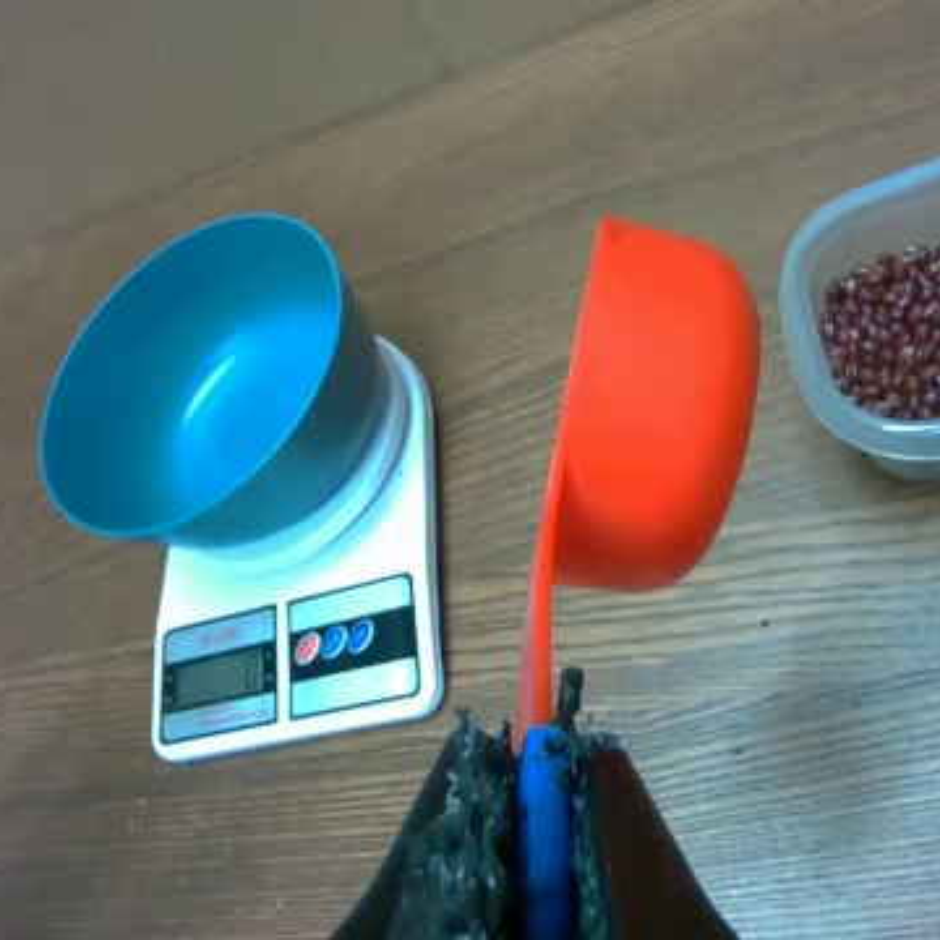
**Looking at the picture, what's the actual width of the blue bowl?**
168 millimetres

**Not the pixel distance, the real one: how far is the orange scoop @ (664, 366) from the blue bowl @ (218, 387)?**
400 millimetres

**the blue bowl vs the white scale, which is further away**
The blue bowl

**What's the depth to the orange scoop?**
116 millimetres

